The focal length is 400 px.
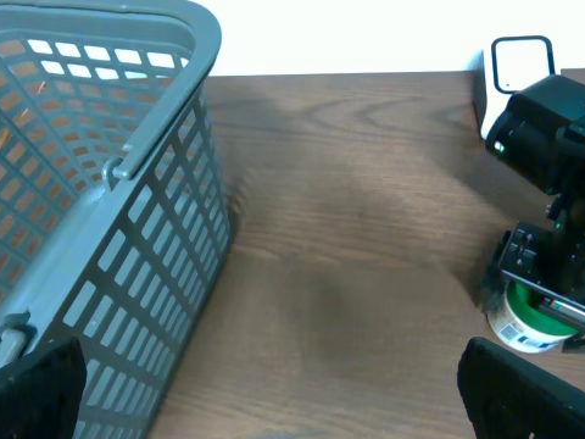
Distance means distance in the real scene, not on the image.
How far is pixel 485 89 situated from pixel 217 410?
1.658 ft

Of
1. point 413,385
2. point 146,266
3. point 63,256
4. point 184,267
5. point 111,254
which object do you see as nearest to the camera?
point 63,256

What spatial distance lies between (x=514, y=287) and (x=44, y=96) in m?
0.513

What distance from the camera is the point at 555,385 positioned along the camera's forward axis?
7.3 cm

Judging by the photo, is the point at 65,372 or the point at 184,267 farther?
the point at 184,267

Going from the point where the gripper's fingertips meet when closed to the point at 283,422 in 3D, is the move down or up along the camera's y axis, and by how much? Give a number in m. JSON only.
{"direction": "down", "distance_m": 0.168}

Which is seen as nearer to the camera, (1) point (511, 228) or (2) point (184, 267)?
(2) point (184, 267)

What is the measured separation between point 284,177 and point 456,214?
22.6 centimetres

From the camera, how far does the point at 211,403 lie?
407 millimetres

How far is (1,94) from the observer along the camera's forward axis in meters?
0.398

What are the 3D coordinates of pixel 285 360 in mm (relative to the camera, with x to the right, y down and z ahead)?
(-8, 151, 425)

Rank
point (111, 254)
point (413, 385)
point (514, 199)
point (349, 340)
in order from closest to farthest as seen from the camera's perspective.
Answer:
point (111, 254) < point (413, 385) < point (349, 340) < point (514, 199)

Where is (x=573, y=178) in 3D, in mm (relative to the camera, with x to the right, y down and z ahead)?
(187, -27, 273)

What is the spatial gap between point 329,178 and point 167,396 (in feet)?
1.099

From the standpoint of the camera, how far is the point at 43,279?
48.1 centimetres

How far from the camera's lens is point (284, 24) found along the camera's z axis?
1.971ft

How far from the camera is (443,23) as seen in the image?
576 millimetres

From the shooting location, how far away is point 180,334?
39.2 centimetres

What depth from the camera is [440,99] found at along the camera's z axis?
23.84 inches

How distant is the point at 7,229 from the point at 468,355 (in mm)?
527

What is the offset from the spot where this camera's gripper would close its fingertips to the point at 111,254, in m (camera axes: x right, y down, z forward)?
(-0.106, -0.012, 0.144)

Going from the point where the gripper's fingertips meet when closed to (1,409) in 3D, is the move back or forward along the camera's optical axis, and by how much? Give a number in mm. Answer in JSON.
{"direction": "back", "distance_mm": 29}

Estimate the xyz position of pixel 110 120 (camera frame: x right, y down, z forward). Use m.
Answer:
(-0.206, -0.112, 0.435)

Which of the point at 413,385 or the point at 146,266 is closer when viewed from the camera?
the point at 146,266

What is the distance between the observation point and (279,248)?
49.8cm

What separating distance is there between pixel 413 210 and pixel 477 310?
5.47 inches

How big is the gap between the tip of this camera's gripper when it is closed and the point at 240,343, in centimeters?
36.2
